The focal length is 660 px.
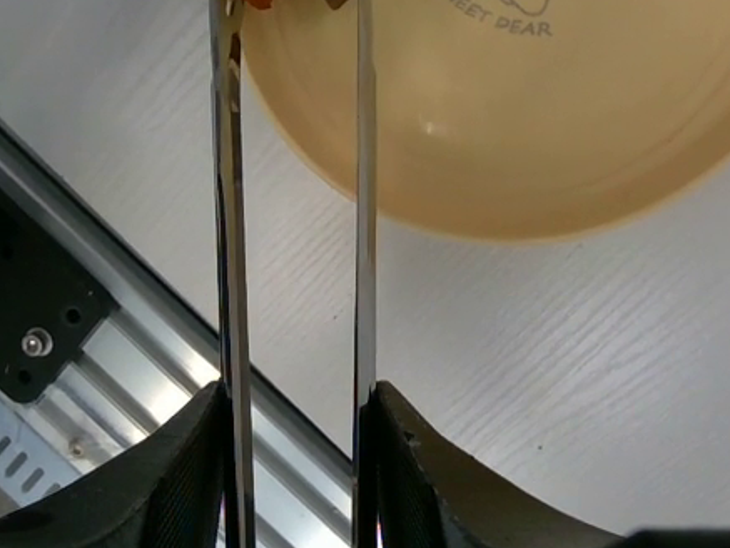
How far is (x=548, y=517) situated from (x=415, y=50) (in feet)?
0.654

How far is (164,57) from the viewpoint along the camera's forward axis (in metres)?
0.257

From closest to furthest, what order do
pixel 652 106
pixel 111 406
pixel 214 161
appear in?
1. pixel 652 106
2. pixel 214 161
3. pixel 111 406

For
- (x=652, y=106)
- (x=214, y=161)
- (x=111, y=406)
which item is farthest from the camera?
(x=111, y=406)

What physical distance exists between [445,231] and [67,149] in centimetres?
16.2

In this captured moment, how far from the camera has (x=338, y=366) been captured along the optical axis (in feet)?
0.902

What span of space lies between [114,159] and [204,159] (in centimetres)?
4.0

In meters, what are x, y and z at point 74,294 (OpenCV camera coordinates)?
(-0.124, 0.009, 0.269)

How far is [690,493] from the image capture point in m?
0.269

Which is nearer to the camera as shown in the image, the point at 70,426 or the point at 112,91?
the point at 112,91

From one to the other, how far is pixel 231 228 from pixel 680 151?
0.168m

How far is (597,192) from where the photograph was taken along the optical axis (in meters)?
0.239

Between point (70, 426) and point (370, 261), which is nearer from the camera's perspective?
point (370, 261)

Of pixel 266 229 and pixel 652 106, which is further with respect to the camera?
pixel 266 229

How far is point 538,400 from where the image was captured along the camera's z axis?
26.8 cm

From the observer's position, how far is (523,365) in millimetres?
266

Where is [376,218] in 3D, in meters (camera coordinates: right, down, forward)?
(0.004, -0.022, 0.256)

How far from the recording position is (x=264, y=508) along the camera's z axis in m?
0.290

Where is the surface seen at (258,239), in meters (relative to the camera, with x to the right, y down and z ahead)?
(-0.044, -0.014, 0.268)

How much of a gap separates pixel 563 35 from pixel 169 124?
152mm

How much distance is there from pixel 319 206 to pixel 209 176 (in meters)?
0.047

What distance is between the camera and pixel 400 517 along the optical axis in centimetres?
9.5

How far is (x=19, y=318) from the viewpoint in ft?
0.899
